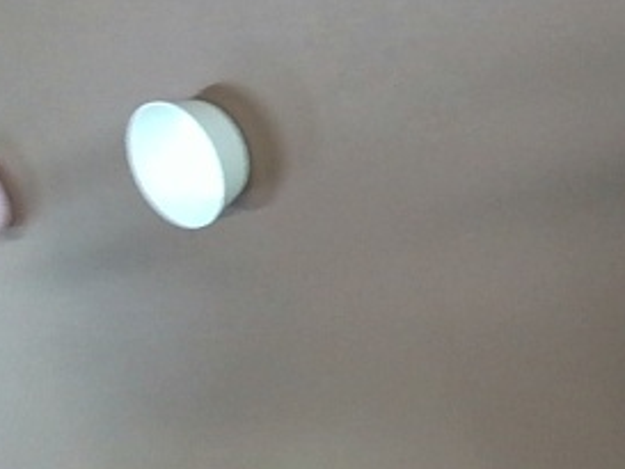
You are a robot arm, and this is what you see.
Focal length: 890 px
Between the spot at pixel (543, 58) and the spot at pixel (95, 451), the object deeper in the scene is the spot at pixel (95, 451).
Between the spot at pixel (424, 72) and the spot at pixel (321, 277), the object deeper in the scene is the spot at pixel (321, 277).
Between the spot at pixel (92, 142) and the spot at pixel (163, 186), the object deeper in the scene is the spot at pixel (92, 142).
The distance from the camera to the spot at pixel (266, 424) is 95.0 centimetres.
